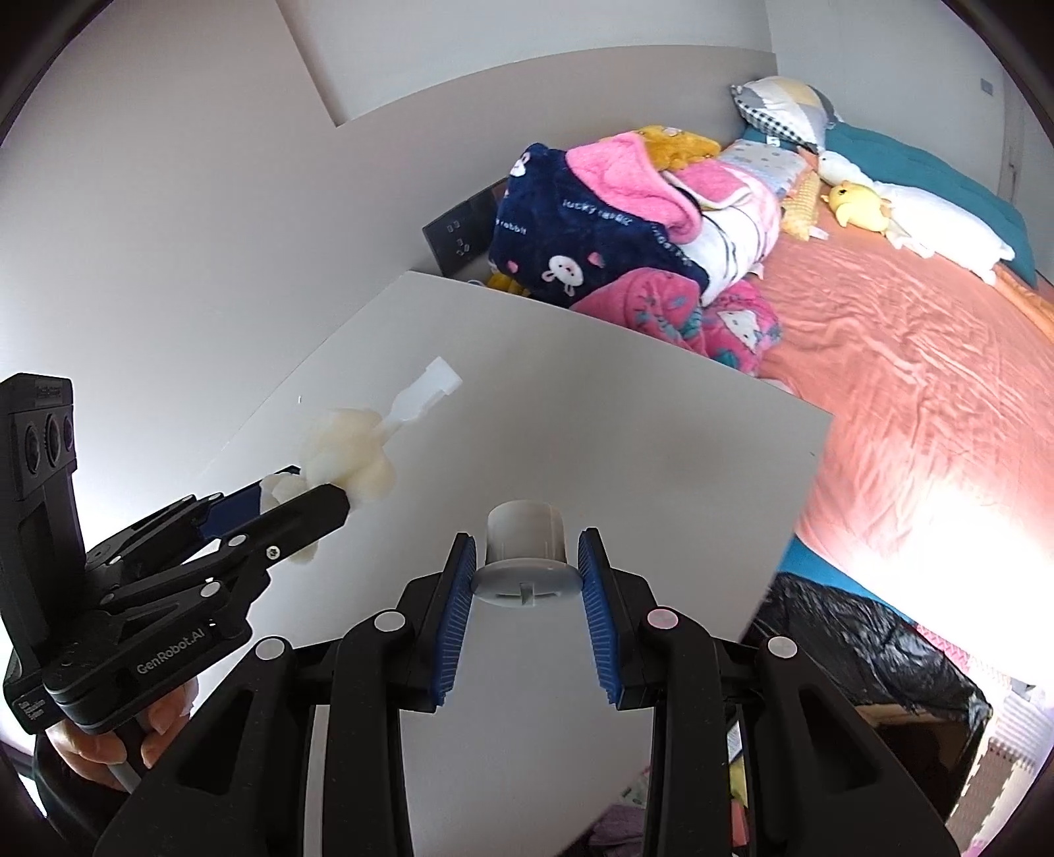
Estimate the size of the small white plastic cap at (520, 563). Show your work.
True span ~ 3.2 cm
Opposite edges: (502, 504), (533, 606)
Span in pixels = sqrt((533 - 502)**2 + (606 - 504)**2) = 107 px
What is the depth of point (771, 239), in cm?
63.8
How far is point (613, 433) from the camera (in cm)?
26.1
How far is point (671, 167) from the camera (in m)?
0.497
